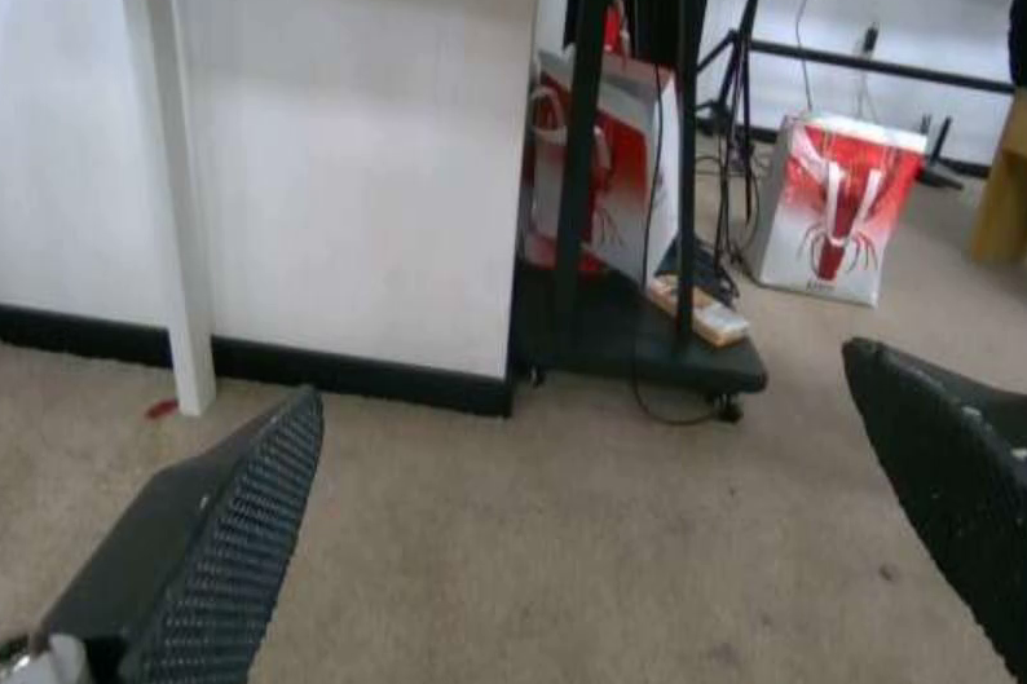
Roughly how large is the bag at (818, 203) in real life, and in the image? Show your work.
Actual size ≈ 29.7 cm
Endpoints: (764, 190), (895, 223)
Size in pixels = √((895 − 764)² + (223 − 190)²) = 135 px
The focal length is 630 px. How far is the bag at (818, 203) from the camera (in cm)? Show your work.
Distance = focal length × actual size / size in pixels = 630 × 29.7 / 135 = 138.6 cm
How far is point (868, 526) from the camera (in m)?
0.898
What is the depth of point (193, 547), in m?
0.078
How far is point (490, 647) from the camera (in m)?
0.658
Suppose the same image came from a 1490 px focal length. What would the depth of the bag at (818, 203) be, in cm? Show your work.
Distance = focal length × actual size / size in pixels = 1490 × 29.7 / 135 = 327.8 cm
